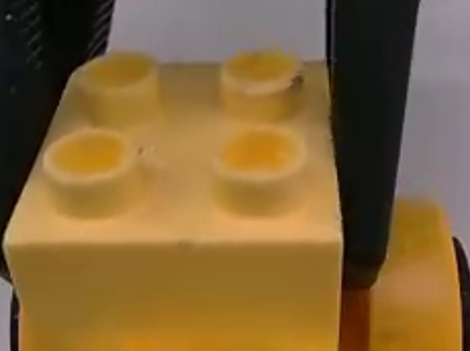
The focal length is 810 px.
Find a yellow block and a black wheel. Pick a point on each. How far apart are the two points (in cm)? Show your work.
Yellow block: at (415, 311), depth ~ 9.8 cm
Black wheel: at (460, 256), depth ~ 11.0 cm
Offset in the image plane ~ 1.1 cm
Depth offset = 11.0 - 9.8 = 1.2 cm
Total distance = sqrt(offset in the image plane**2 + depth offset**2) = sqrt(1.1**2 + 1.2**2) = 1.6 cm
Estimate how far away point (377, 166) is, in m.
0.081
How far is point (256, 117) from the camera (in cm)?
9.0
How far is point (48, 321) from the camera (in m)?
0.084
